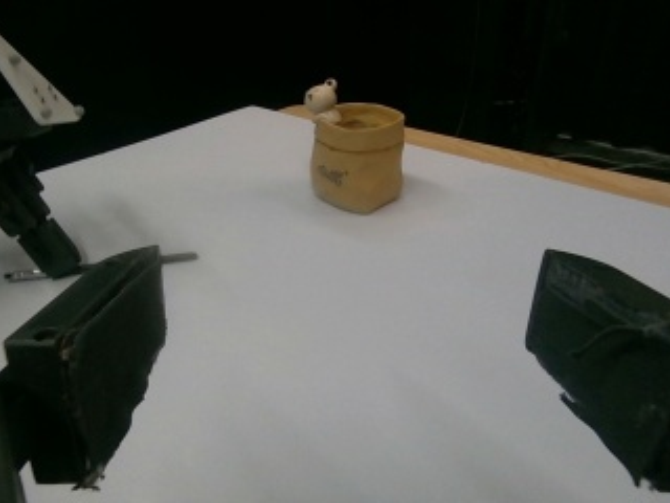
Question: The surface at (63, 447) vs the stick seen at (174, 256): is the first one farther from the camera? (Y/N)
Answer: N.

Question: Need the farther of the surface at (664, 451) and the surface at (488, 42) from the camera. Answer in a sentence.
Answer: Seen from the camera, of the surface at (664, 451) and the surface at (488, 42) the further one is the surface at (488, 42).

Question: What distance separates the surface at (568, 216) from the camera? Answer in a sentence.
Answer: The surface at (568, 216) is at a depth of 38.1 centimeters.

